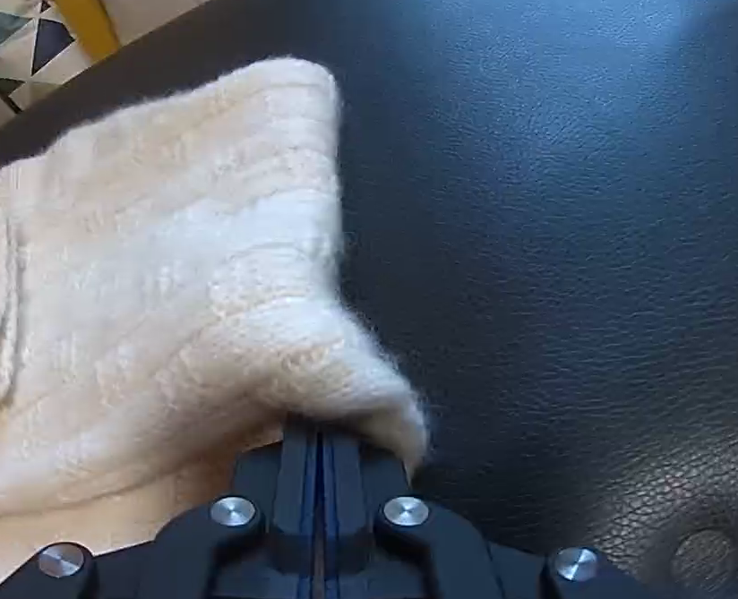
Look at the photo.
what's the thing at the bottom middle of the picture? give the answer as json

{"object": "black robot gripper"}

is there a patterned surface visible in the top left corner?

yes, there is

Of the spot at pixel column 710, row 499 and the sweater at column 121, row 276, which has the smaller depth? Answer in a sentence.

Of the spot at pixel column 710, row 499 and the sweater at column 121, row 276, the one in front from the camera's view is the spot at pixel column 710, row 499.

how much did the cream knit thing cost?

i can't tell its price from a photo.

